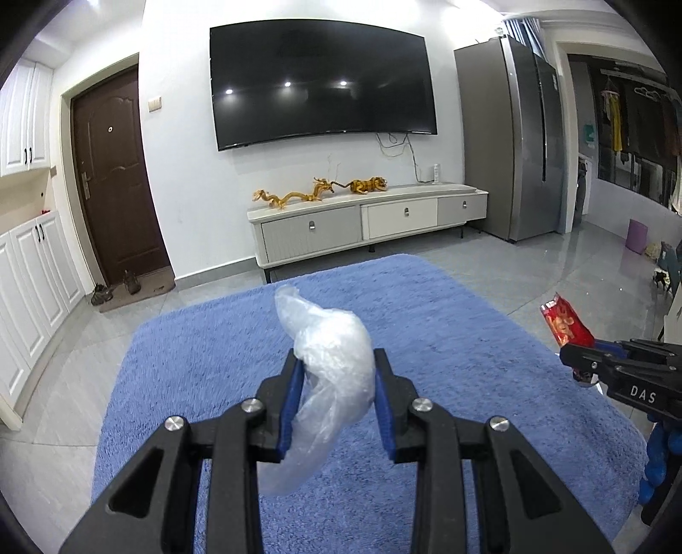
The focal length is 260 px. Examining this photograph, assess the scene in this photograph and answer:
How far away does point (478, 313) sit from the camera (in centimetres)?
33.7

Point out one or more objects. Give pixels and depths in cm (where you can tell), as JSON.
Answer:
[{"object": "wall TV", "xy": [320, 81], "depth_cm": 121.3}, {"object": "blue rug", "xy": [448, 333], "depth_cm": 31.2}, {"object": "brown door", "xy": [113, 171]}, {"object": "wrapper", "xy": [565, 324]}, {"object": "crumpled clear plastic bag", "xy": [330, 362]}, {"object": "grey fridge", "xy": [507, 141], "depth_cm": 140.5}]

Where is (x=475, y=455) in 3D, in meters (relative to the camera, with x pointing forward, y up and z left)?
(0.061, -0.052, -0.043)

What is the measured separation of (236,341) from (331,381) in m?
0.278

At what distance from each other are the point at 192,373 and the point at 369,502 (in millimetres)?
254

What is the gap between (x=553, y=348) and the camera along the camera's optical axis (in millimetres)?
775

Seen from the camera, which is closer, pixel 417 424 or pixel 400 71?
pixel 417 424

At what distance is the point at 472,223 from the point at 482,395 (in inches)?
86.96

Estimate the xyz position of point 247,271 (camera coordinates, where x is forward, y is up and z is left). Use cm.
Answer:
(164.5, 10.3, 58.8)

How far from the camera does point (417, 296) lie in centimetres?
39.3

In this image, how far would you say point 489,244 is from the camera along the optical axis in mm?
1727

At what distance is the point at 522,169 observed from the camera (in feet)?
4.592

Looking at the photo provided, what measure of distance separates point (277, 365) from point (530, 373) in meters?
0.299

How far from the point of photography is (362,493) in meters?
0.158

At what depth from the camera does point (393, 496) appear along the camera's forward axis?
0.153 m

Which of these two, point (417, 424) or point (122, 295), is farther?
point (122, 295)

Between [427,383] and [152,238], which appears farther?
[152,238]

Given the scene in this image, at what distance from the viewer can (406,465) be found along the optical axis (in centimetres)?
17.6
